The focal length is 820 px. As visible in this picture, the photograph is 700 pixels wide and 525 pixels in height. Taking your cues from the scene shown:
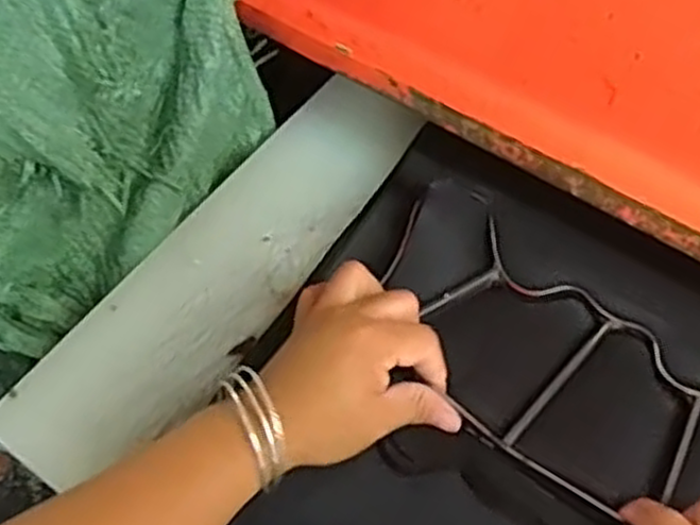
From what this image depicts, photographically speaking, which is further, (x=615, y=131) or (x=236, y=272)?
(x=236, y=272)

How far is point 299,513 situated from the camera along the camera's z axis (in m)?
0.428

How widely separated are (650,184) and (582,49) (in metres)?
0.086

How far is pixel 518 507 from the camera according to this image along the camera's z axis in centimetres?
43.1

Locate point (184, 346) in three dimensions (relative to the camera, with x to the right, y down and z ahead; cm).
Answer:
(-10.5, 5.5, 52.4)

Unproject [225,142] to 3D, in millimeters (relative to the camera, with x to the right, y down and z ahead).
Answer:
(-89, -85, 595)

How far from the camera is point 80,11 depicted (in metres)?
0.481

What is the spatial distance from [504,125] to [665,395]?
0.185 metres

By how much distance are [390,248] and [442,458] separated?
0.137m

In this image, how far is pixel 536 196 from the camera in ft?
1.828

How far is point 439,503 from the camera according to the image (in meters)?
0.437

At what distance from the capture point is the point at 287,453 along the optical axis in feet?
1.398

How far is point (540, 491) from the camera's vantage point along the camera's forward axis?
436 millimetres

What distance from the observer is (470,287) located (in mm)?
505

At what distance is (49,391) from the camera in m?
0.505

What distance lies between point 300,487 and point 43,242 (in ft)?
0.879

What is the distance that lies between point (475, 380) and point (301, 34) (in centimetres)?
25.7

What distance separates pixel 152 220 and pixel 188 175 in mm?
39

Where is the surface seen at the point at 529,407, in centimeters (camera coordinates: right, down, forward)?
(10.2, 8.2, 46.0)

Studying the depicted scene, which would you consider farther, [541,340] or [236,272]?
[236,272]
